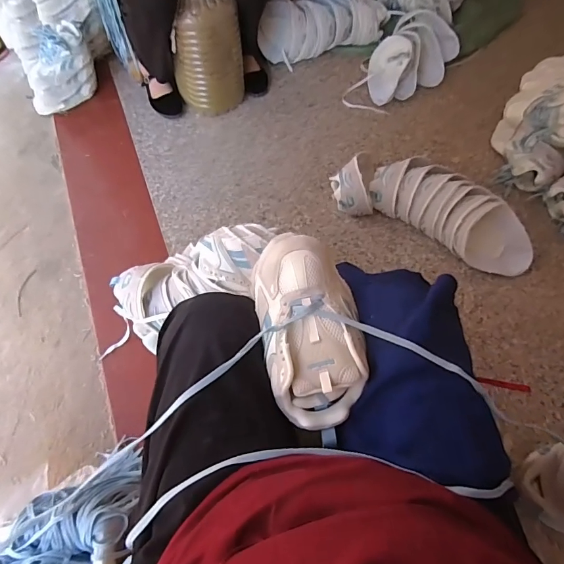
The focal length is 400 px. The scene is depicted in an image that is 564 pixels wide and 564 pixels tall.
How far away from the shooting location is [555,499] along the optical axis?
2.092ft

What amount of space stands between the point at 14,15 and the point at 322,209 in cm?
107.9

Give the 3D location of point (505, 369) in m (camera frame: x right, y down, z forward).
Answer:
(0.506, 0.199, 0.899)

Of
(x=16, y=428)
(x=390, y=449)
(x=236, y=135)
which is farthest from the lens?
(x=236, y=135)

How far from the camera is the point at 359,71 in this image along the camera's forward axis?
4.415 ft

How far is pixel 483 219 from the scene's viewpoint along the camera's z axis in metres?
0.968

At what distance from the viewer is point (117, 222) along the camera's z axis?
1056 mm

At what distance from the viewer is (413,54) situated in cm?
123.2

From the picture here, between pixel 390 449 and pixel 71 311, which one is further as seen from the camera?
pixel 71 311

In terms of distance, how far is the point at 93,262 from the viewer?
0.995 m

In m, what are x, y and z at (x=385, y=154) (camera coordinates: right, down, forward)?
(0.306, -0.375, 1.194)

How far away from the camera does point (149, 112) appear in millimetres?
1234

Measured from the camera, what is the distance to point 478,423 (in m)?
0.400

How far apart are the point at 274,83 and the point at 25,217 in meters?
0.861

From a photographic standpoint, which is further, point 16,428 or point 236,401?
point 16,428

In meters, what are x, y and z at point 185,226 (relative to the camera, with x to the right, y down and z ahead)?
(-0.257, -0.147, 1.057)

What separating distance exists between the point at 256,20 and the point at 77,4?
54.0 cm

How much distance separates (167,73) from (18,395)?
3.131 feet

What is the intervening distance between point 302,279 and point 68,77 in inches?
43.85

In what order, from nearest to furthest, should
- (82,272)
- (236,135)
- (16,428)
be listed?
(16,428), (82,272), (236,135)

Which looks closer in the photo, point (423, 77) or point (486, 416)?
point (486, 416)

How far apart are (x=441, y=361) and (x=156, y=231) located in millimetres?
832

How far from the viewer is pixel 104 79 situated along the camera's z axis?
4.224 ft
